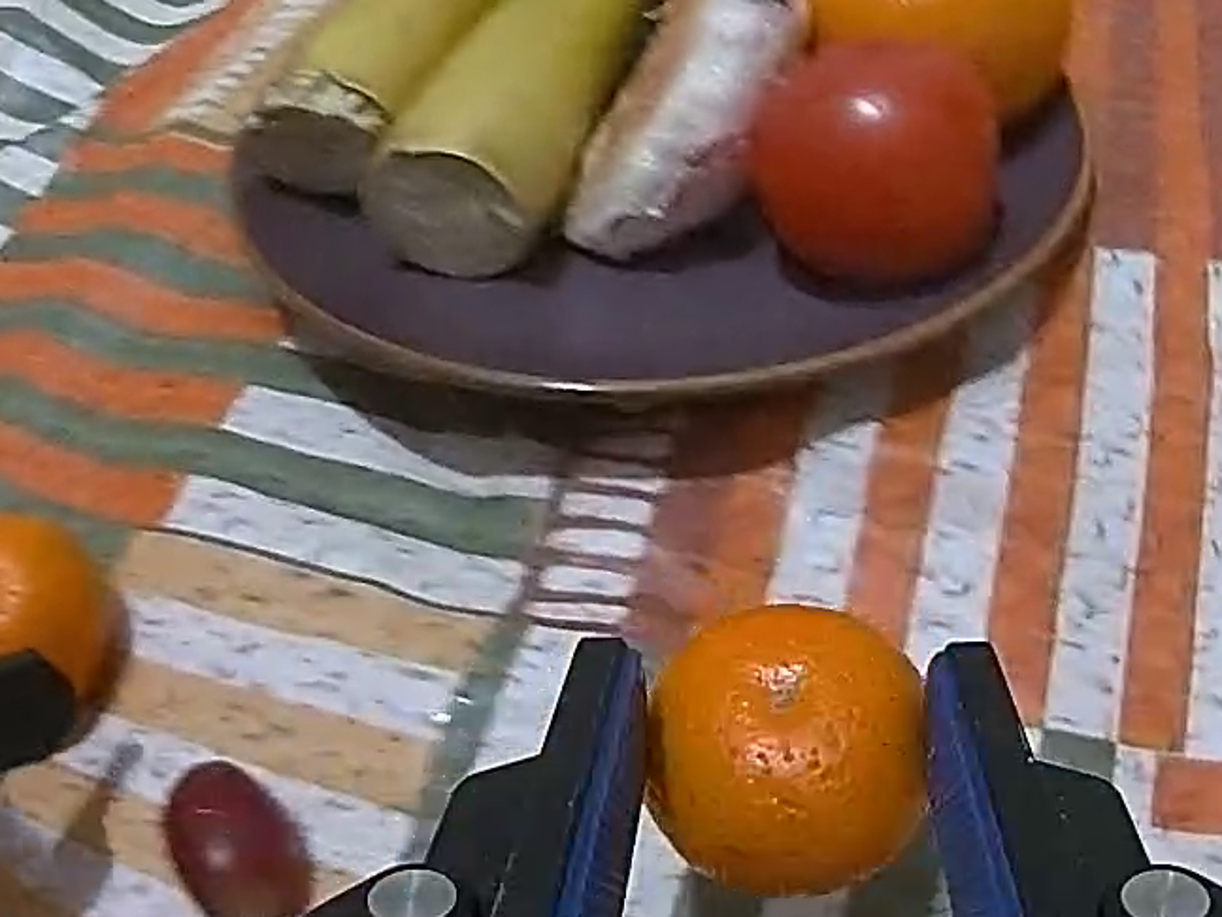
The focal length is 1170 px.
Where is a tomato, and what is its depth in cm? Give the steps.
Position in the image: (875, 138)
Edges: (751, 165), (996, 165)
Span in the image = 996 - 751 = 245 px
Actual span ≈ 4.6 cm
Distance from the camera = focal length · actual span / span in the image = 1170 · 4.6 / 245 = 22.0 cm
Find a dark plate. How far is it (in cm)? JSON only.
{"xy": [708, 317], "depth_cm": 22.3}
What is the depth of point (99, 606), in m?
0.179
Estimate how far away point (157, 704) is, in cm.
17.8
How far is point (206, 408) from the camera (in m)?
0.224
